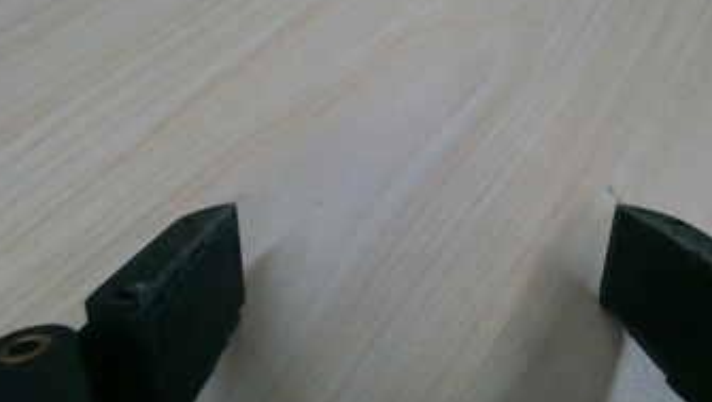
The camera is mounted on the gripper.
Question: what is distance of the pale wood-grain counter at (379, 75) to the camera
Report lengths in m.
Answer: The depth is 0.131 m.

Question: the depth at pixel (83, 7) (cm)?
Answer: The depth is 15.0 cm.

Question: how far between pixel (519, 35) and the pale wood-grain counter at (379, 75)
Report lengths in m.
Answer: approx 0.045 m

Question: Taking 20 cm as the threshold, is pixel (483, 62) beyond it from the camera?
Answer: no

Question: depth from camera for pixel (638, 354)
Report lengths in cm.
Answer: 9.4 cm from the camera.

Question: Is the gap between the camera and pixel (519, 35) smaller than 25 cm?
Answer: yes

